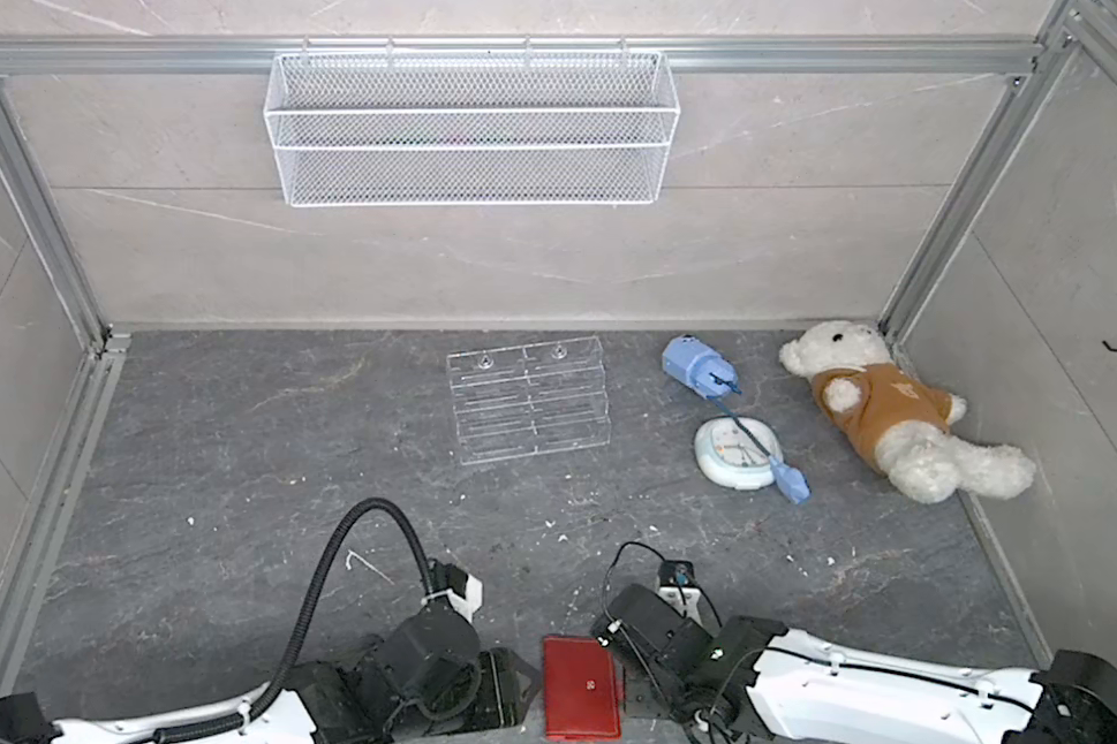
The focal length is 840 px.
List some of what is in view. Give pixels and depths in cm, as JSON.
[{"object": "white wire mesh basket", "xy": [330, 143], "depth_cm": 95.6}, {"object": "white teddy bear brown shirt", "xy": [908, 427], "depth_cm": 100.9}, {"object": "clear acrylic organizer", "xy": [521, 400], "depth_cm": 108.9}, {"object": "small blue brush", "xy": [797, 486], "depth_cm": 100.9}, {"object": "blue plastic bottle", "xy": [689, 358], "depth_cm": 111.6}]
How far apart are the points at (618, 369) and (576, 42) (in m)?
0.448
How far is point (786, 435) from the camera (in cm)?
111.4
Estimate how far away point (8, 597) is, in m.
1.015
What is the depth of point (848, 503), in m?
1.049
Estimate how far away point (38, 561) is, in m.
1.013
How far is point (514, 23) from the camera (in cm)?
92.3
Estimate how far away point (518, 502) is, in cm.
104.5
